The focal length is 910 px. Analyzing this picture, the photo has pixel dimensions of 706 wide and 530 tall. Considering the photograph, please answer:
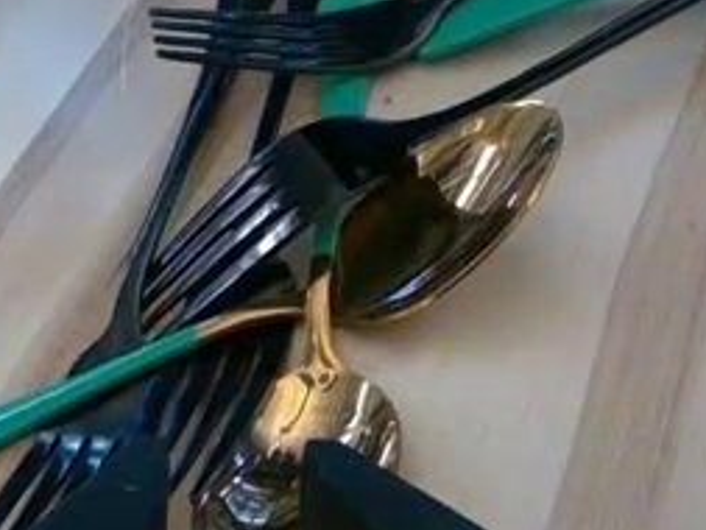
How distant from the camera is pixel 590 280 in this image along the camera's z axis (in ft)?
0.570

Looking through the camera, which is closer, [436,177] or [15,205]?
[436,177]

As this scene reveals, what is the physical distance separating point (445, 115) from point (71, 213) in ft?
0.312

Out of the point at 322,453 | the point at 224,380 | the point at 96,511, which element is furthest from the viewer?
the point at 224,380

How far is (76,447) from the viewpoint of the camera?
0.169 m

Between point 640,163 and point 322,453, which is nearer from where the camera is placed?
point 322,453

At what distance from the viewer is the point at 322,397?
5.96 inches

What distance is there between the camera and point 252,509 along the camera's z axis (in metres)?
0.136

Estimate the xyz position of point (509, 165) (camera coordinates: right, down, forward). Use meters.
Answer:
(0.026, -0.017, 0.170)

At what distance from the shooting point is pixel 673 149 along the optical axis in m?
0.189

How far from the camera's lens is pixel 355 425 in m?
0.149

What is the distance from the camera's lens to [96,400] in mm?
177

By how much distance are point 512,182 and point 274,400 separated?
0.057 metres

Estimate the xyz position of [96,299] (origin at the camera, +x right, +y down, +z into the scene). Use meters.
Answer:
(-0.059, 0.008, 0.200)

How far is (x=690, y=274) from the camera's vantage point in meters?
0.170
